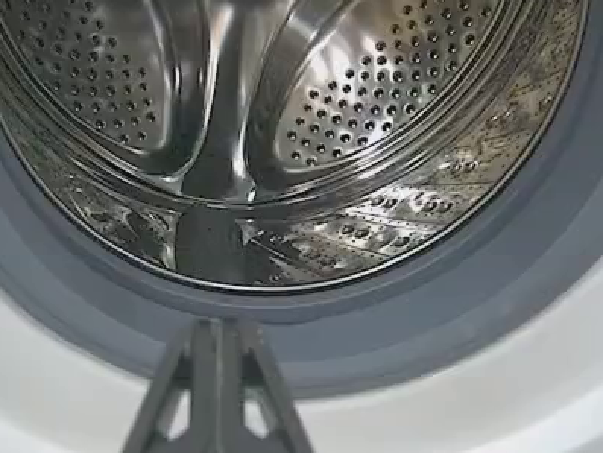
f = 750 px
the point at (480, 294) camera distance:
40 centimeters
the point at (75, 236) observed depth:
43 centimeters
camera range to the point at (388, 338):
41 centimeters
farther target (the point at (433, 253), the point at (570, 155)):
The point at (433, 253)
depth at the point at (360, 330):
42 centimeters
